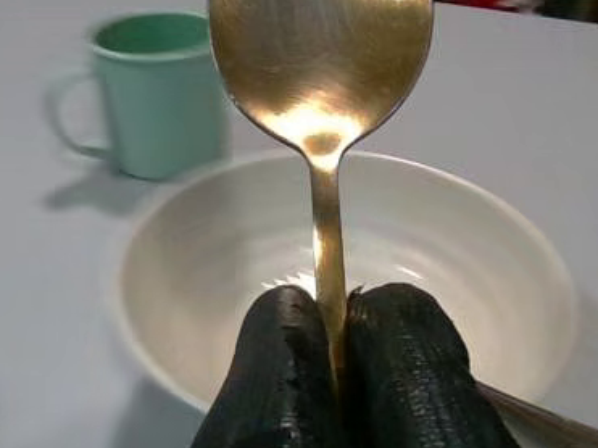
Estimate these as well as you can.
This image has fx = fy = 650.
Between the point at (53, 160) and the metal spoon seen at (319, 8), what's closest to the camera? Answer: The metal spoon seen at (319, 8).
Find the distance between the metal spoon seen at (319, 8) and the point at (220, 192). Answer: 16.0 cm.
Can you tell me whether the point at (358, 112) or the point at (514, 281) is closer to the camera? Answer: The point at (358, 112).
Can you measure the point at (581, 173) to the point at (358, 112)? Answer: 32.3 cm.
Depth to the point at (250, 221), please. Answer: 28.5 cm.
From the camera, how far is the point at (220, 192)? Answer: 27.8 cm.
